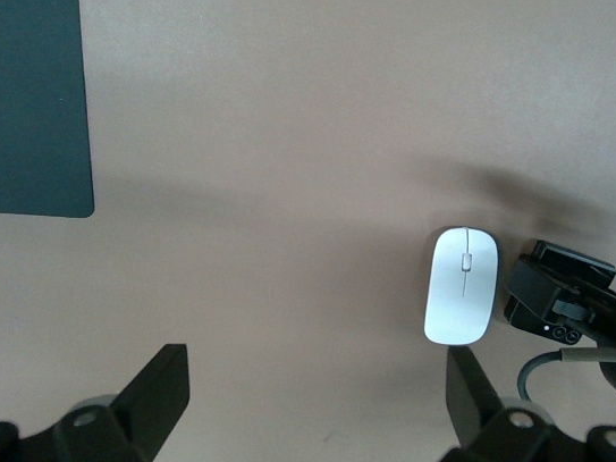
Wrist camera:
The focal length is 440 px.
**How far away along the pointing direction is the mouse located at (463, 275) from the gripper fingertips? Tell me briefly.**
Around 21.1 cm forward.

**Tell me if the mouse located at (463, 275) is further right than the fingers.**
yes

